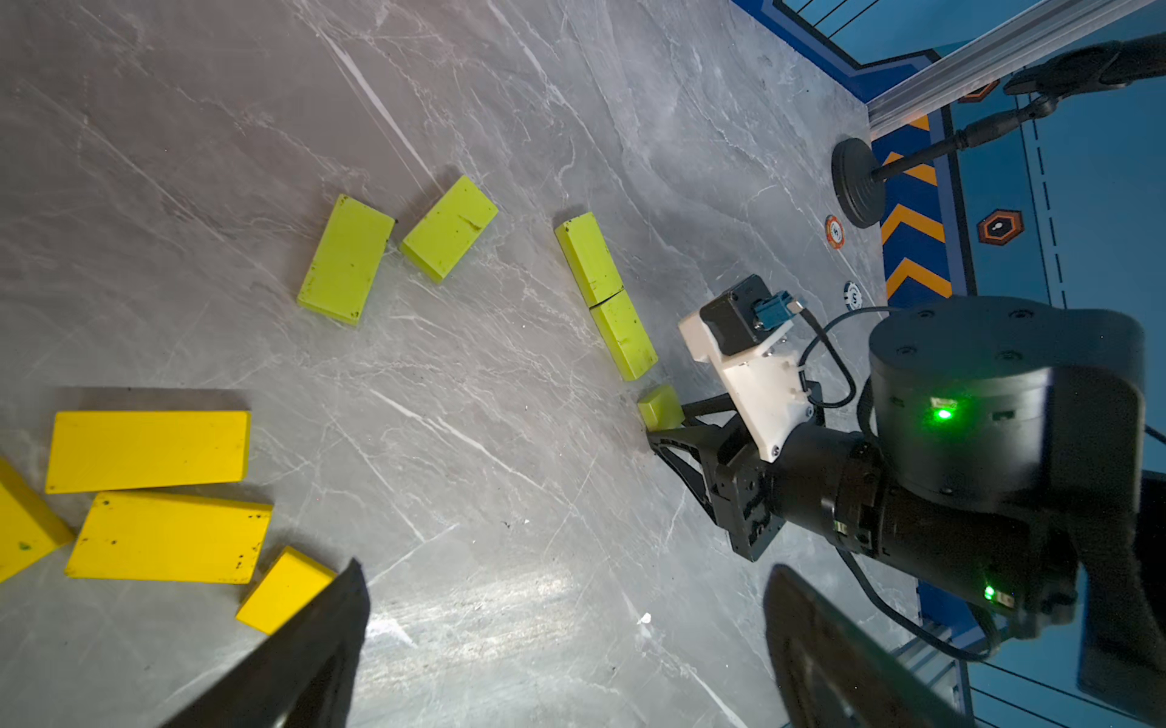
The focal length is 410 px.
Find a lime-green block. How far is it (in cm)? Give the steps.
Pixel: (337, 284)
Edges: (326, 315), (369, 207)
Apparent size = sqrt((369 - 326)^2 + (315 - 207)^2) = 116 px
Physical size ≈ 6.0 cm
Distance from the camera = focal length * physical size / apparent size = 410 * 6.0 / 116 = 21.2 cm
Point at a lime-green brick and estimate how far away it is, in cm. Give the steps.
Pixel: (617, 320)
Edges: (607, 300), (643, 373)
Apparent size = sqrt((643 - 607)^2 + (373 - 300)^2) = 81 px
Physical size ≈ 6.0 cm
Distance from the camera = focal length * physical size / apparent size = 410 * 6.0 / 81 = 30.4 cm
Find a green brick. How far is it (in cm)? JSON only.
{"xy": [580, 238], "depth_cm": 29.7}
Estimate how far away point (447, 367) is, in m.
0.25
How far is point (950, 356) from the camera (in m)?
0.16
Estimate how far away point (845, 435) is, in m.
0.24
